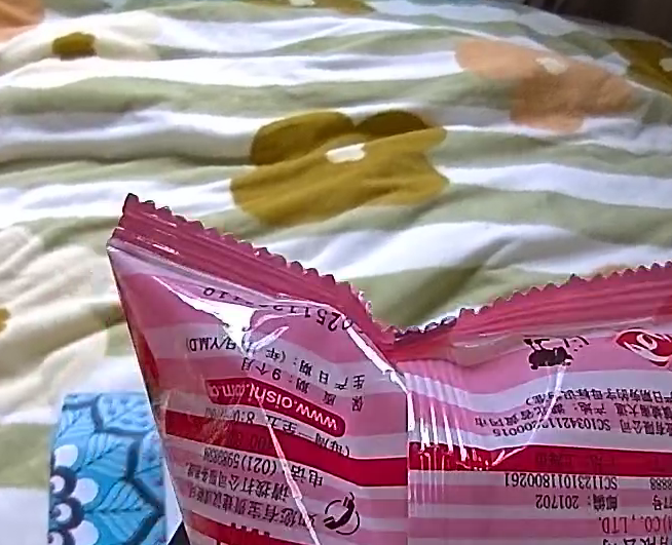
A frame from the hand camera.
Operator: Depth to point (334,351), please.
Robot: ~8.8cm.
Operator: Tell me how far into the scene point (266,471) sits, measured from the camera.
Robot: ~8.0cm.
Operator: Which is closer to the camera if you compare the pink striped snack bag @ (427,489) and point (406,284)?
Robot: The pink striped snack bag @ (427,489).
Operator: What is the depth value of point (40,255)?
Robot: ~66.6cm.
Operator: Can you tell how far point (86,403) is from the camera?
Robot: ~35.8cm.
